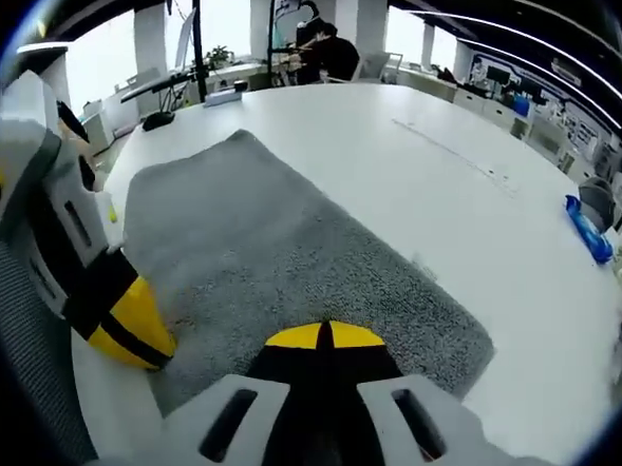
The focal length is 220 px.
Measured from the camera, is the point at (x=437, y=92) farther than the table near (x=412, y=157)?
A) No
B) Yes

B)

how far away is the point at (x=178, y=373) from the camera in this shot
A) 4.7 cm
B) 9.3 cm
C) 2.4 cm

B)

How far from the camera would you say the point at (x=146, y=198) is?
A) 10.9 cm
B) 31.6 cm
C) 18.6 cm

C)

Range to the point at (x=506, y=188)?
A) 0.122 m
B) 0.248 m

B)

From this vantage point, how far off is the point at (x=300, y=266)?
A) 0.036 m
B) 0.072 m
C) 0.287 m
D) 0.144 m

D)

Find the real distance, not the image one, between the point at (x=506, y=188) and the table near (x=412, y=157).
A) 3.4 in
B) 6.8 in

B)

